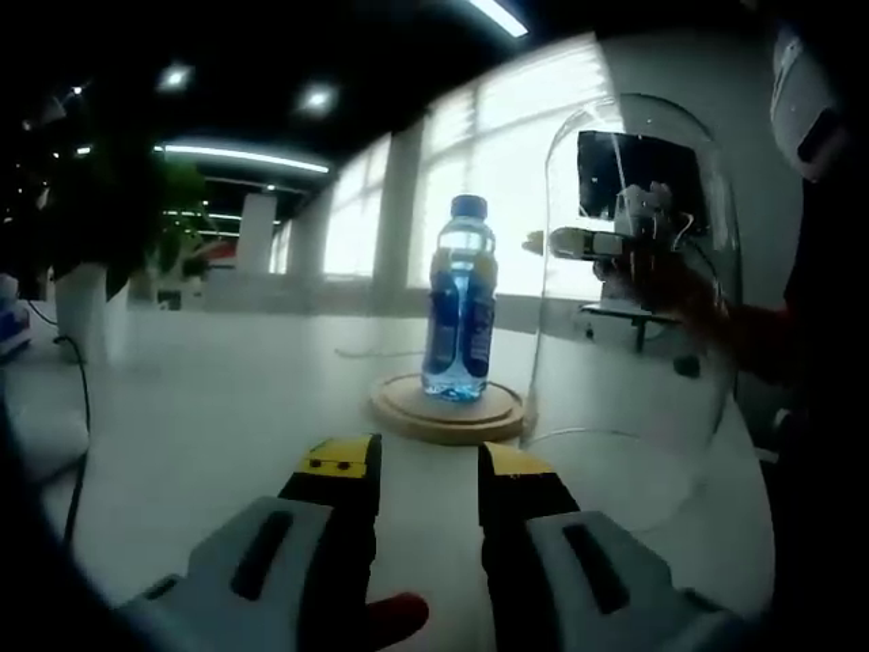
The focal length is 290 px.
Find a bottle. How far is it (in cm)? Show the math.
Pixel: (463, 264)
Opposite edges: (453, 399), (470, 196)
Apparent span = sqrt((470 - 453)^2 + (399 - 196)^2) = 204 px
Real span: about 20.5 cm
Depth = focal length * real span / apparent span = 290 * 20.5 / 204 = 29.1 cm
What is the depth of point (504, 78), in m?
1.58
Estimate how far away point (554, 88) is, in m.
1.31
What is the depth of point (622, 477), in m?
0.17
